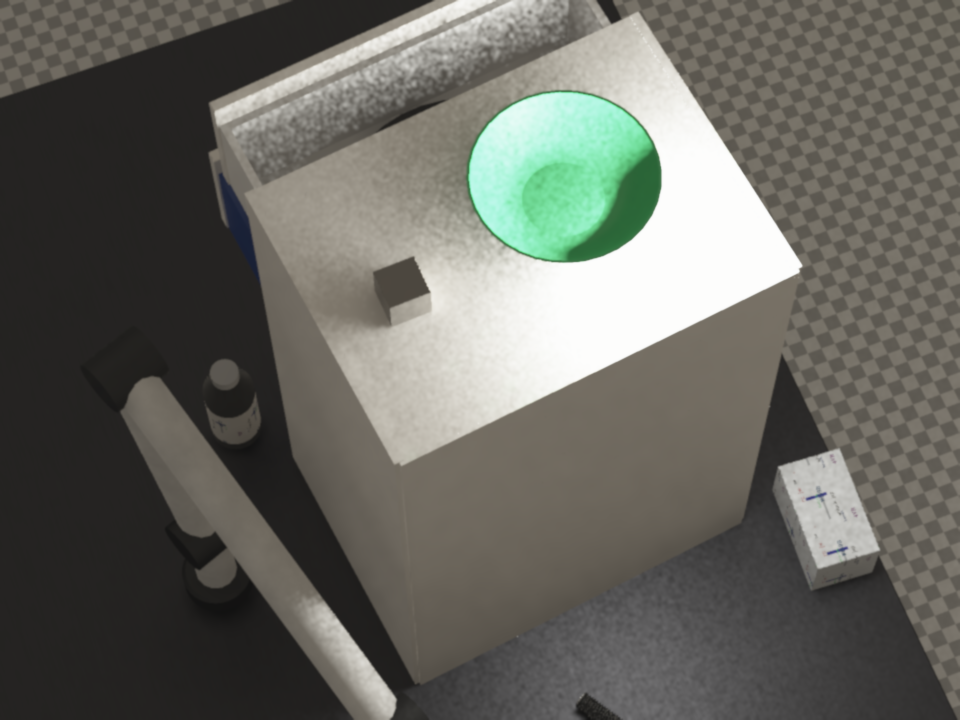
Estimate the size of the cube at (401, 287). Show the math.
Real span ≈ 5.1 cm
Edges: (392, 264), (413, 318)
Span in the image = √((413 - 392)² + (318 - 264)²) = 58 px
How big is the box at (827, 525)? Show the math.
Real span ≈ 13.5 cm
Edges: (802, 459), (848, 578)
Span in the image = √((848 - 802)² + (578 - 459)²) = 128 px
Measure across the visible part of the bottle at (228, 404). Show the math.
Real span ≈ 5.2 cm
Edges: (207, 410), (255, 398)
Span in the image = √((255 - 207)² + (410 - 398)²) = 49 px
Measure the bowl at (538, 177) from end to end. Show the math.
Real span ≈ 17.1 cm
Edges: (466, 177), (662, 177)
Span in the image = 662 - 466 = 196 px
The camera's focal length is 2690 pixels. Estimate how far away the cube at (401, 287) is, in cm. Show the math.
Depth = focal length × real span / span in the image = 2690 × 5.1 / 58 = 236.5 cm
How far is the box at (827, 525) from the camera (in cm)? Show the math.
Depth = focal length × real span / span in the image = 2690 × 13.5 / 128 = 283.7 cm
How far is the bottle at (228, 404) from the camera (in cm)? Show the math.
Depth = focal length × real span / span in the image = 2690 × 5.2 / 49 = 285.5 cm
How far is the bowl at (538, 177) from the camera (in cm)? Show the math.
Depth = focal length × real span / span in the image = 2690 × 17.1 / 196 = 234.7 cm
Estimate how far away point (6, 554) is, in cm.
290.9
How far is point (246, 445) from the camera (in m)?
2.955
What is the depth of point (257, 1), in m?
4.278
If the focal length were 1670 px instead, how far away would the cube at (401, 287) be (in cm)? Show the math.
Depth = focal length × real span / span in the image = 1670 × 5.1 / 58 = 146.8 cm
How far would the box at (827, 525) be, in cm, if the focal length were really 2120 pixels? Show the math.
Depth = focal length × real span / span in the image = 2120 × 13.5 / 128 = 223.6 cm
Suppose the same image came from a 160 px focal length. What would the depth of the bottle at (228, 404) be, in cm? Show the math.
Depth = focal length × real span / span in the image = 160 × 5.2 / 49 = 17.0 cm
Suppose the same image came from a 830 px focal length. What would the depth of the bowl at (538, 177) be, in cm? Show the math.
Depth = focal length × real span / span in the image = 830 × 17.1 / 196 = 72.4 cm
